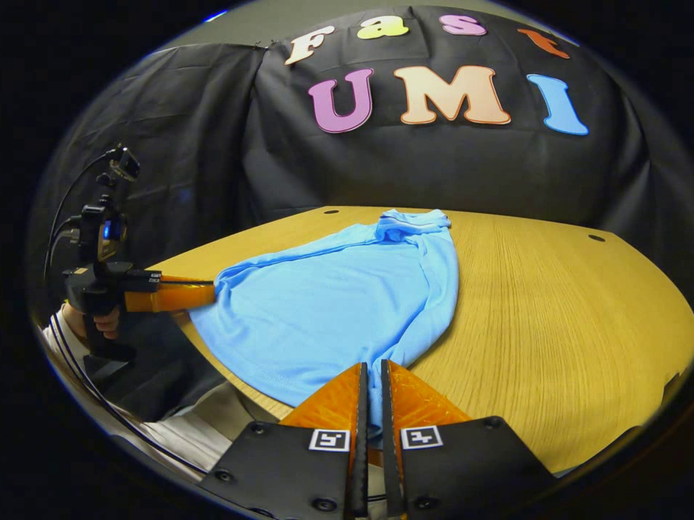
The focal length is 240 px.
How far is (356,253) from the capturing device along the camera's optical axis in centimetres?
37.2

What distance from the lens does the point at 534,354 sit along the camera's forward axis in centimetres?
13.0

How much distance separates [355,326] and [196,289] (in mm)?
200

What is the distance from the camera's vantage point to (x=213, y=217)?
2.792 feet

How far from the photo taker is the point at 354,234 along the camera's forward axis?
17.57 inches

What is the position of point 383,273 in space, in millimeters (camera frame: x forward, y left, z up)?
(299, -47, -20)

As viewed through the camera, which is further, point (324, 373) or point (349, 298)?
point (349, 298)

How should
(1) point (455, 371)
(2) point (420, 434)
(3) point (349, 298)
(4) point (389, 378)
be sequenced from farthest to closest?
(3) point (349, 298) → (1) point (455, 371) → (4) point (389, 378) → (2) point (420, 434)

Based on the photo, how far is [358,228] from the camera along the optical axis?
467 millimetres

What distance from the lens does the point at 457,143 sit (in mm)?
589

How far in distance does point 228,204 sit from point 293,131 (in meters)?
0.453

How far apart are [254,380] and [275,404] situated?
0.094ft

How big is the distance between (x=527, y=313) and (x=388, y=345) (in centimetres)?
15.3

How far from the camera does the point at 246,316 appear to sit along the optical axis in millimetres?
232

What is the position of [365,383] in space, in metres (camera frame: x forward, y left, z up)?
(0.113, -0.009, -0.078)

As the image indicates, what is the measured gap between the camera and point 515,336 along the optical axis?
15.7cm

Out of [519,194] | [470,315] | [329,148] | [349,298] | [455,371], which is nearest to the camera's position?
[455,371]

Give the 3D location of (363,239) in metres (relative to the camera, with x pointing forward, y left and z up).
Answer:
(0.418, -0.030, 0.042)

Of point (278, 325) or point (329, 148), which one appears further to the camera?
point (329, 148)

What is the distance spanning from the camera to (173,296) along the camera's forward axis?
22.1cm

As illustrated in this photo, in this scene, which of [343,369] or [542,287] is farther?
[542,287]

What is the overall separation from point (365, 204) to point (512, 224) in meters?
0.521

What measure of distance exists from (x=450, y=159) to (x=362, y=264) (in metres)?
0.562
